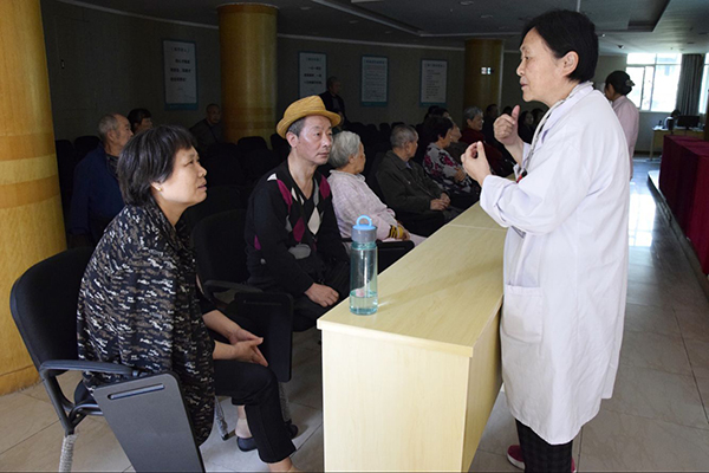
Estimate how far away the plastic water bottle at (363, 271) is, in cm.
166.1
